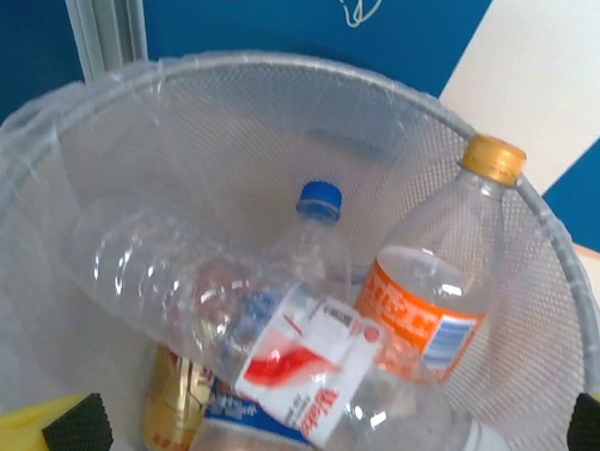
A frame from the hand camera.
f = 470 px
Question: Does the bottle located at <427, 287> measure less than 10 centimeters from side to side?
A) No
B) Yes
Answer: B

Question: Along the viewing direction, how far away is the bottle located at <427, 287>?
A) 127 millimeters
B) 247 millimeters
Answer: B

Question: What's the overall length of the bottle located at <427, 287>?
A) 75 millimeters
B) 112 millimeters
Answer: B

